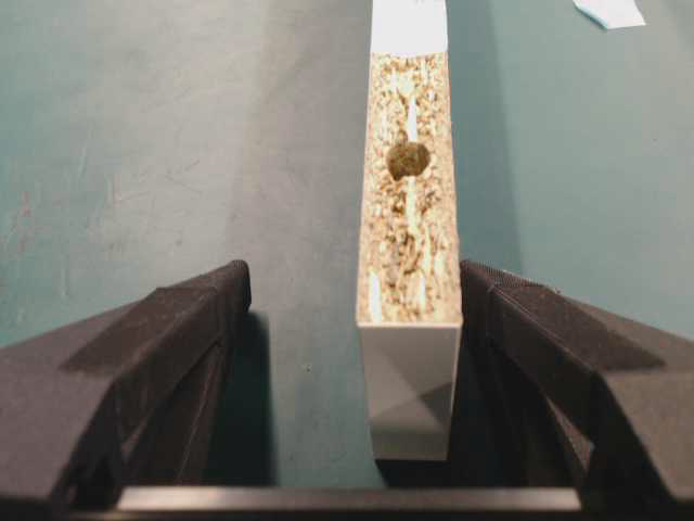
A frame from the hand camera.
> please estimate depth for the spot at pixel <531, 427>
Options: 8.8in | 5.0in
5.0in
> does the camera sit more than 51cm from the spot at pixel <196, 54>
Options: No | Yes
No
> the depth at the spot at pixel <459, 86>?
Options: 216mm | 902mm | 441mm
216mm
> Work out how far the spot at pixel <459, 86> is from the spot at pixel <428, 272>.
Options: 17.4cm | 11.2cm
11.2cm
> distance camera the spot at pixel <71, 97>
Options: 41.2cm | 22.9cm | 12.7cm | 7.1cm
22.9cm
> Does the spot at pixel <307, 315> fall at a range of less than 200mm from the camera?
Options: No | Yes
Yes
